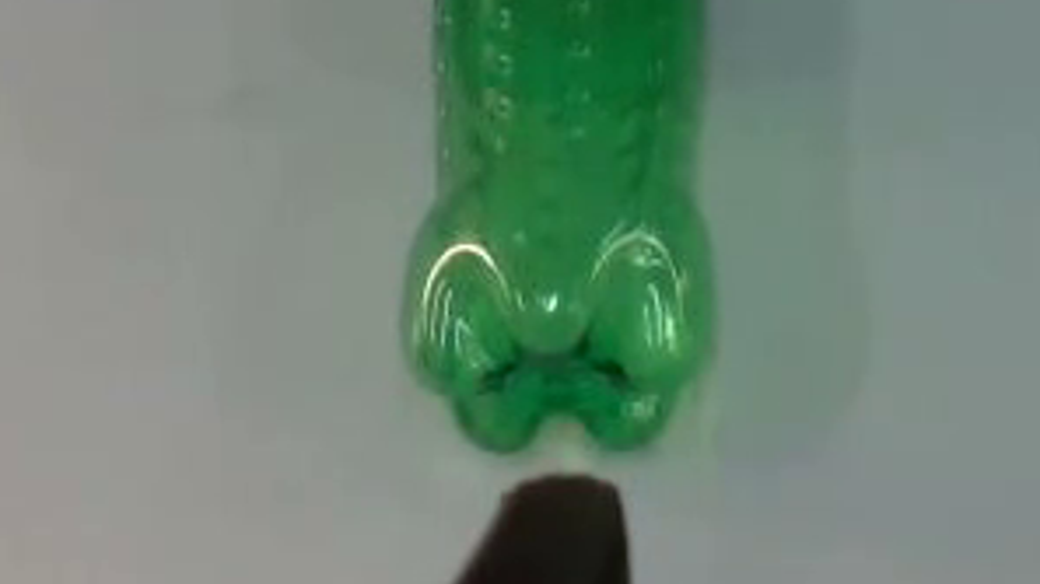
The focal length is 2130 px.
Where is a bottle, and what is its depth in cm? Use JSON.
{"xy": [558, 288], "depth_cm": 40.7}
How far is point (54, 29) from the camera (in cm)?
51.5
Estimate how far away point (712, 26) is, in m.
0.513
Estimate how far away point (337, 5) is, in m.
0.519
